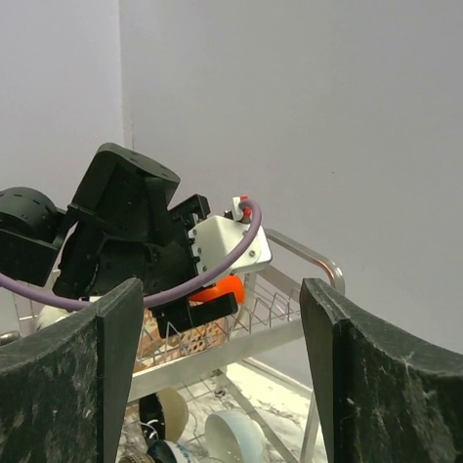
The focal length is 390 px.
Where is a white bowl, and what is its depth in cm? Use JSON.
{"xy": [234, 439], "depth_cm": 56.4}
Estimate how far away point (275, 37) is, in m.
0.707
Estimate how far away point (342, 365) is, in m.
0.093
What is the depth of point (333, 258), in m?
0.772
